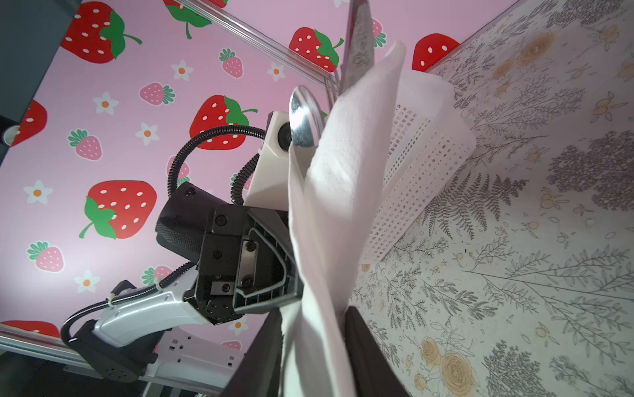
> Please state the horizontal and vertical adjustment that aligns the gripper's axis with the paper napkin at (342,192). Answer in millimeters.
It's 13 millimeters to the right and 47 millimeters up in the gripper's frame.
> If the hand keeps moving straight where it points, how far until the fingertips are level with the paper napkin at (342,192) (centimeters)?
About 2.1 centimeters along the axis.
